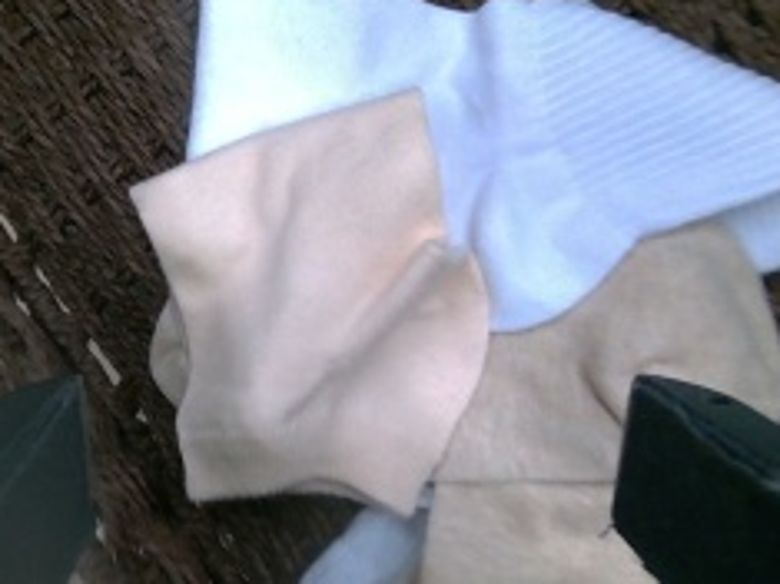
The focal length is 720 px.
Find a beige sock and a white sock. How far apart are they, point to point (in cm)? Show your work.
Beige sock: pixel (326, 320), depth ≈ 17.7 cm
White sock: pixel (612, 137), depth ≈ 18.3 cm
Difference in the image plane ≈ 8.7 cm
Depth difference = 18.3 − 17.7 = 0.6 cm
Straight-line distance = √(difference in the image plane² + depth difference²) = √(8.7² + 0.6²) = 8.7 cm
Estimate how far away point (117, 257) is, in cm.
21.5
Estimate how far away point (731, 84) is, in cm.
17.5
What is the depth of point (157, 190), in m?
0.189
